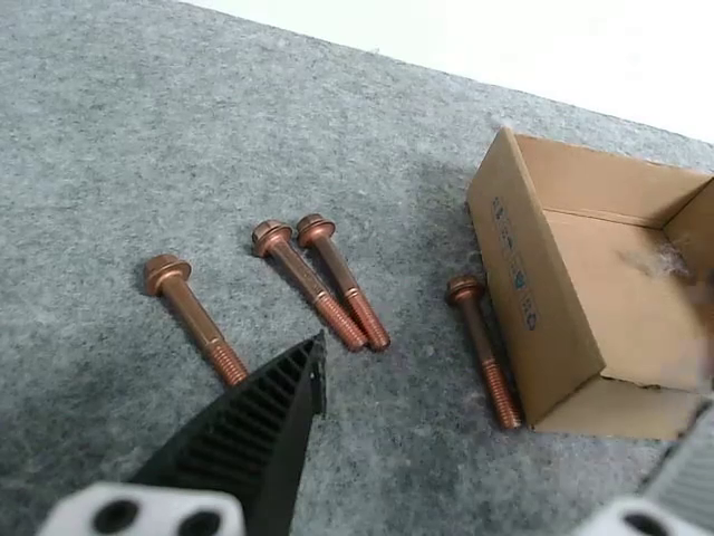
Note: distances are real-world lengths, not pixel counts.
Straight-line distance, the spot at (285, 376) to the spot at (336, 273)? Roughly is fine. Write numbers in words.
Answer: Thirteen centimetres
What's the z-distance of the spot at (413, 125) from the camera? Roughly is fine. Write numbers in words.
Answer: Thirty-six centimetres
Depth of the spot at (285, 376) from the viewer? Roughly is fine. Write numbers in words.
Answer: Eleven centimetres
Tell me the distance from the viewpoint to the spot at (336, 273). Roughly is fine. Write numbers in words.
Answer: Twenty-four centimetres
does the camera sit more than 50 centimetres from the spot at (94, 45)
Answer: No
